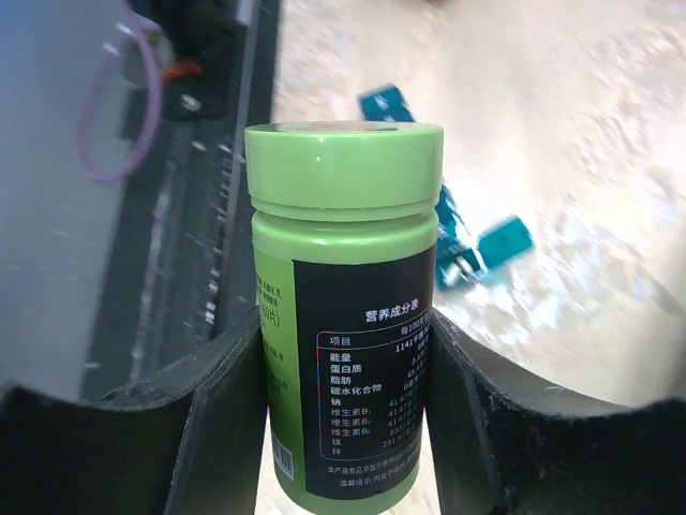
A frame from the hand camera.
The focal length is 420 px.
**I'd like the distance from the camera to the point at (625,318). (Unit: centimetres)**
The point at (625,318) lies at roughly 32.1 cm from the camera.

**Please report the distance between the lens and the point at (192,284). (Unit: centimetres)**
Judging by eye, the point at (192,284) is 38.0 cm from the camera.

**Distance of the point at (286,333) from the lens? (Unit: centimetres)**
Measured from the camera, the point at (286,333) is 10.3 cm away.

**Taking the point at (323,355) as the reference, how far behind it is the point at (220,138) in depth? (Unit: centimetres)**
Behind the point at (323,355), at a greater camera distance, sits the point at (220,138), by 32.8 cm.

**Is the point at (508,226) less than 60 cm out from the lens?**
yes

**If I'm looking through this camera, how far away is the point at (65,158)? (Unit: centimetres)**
Judging by eye, the point at (65,158) is 44.6 cm from the camera.

